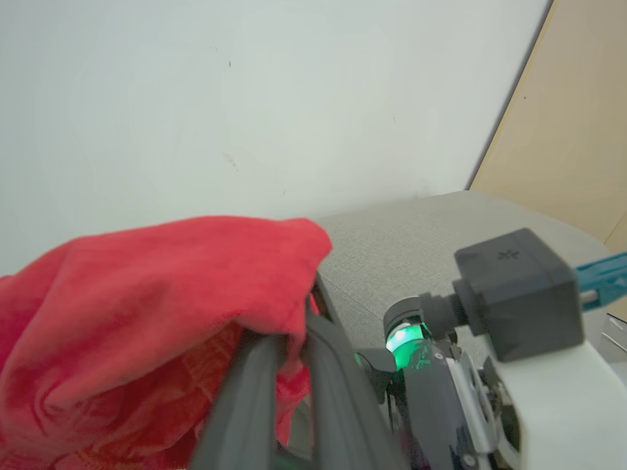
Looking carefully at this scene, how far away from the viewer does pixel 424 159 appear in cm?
122.4

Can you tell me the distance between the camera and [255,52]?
1.841 ft

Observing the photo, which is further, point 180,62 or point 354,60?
point 354,60

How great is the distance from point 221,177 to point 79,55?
0.292 metres

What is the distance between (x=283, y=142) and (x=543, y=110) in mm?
1191

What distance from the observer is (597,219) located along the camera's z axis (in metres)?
1.273

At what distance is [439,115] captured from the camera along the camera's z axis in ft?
3.766

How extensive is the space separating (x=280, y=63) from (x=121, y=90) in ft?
0.975

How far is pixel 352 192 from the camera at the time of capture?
0.977m

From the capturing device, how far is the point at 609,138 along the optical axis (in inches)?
47.70

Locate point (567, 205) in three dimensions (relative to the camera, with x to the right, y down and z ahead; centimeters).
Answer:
(100.3, -11.4, 132.9)

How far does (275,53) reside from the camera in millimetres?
592

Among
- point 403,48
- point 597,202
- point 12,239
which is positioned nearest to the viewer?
point 12,239

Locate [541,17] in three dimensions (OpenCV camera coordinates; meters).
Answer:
(0.966, -0.923, 1.421)

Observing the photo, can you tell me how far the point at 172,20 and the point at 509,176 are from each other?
1448 millimetres

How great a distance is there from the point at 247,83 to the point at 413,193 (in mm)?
880

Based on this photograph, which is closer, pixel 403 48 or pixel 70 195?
pixel 70 195

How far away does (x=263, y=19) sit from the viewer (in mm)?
547

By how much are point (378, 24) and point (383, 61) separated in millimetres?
86

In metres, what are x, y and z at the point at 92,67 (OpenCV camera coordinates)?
(-0.291, -0.223, 0.396)

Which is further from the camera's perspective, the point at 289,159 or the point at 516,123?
the point at 516,123

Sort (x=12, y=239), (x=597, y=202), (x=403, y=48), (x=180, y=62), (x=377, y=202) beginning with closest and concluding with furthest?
(x=12, y=239), (x=180, y=62), (x=403, y=48), (x=377, y=202), (x=597, y=202)

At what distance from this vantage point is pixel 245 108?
0.595 meters
